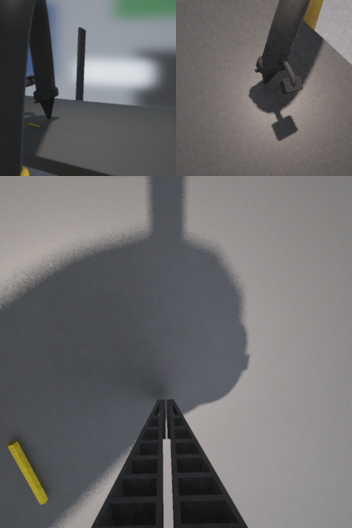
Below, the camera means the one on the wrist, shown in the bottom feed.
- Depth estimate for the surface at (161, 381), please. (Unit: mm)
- 141 mm.
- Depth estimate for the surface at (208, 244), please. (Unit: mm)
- 118 mm.
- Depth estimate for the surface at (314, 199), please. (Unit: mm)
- 127 mm.
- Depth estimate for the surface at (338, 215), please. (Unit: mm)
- 135 mm.
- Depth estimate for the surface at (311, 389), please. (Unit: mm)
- 185 mm.
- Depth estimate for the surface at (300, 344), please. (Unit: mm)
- 164 mm.
